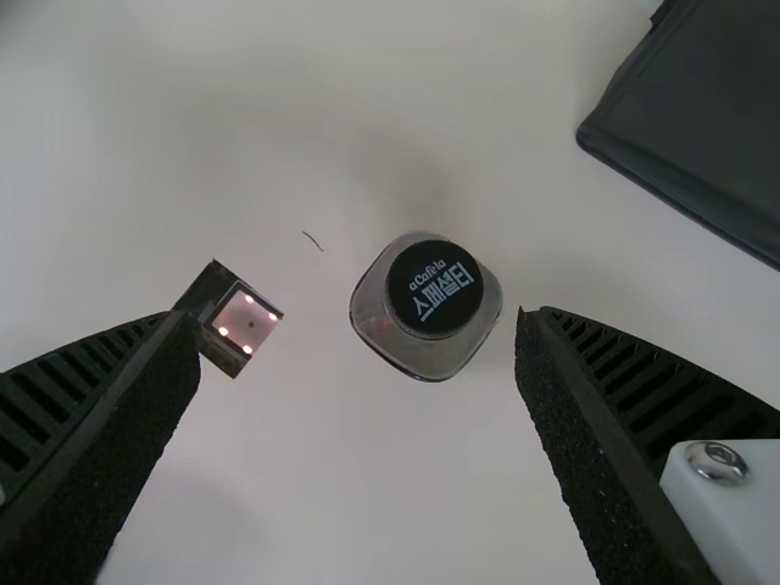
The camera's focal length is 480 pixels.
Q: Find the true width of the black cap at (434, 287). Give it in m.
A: 0.038 m.
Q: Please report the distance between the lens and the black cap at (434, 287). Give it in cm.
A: 18.7 cm.
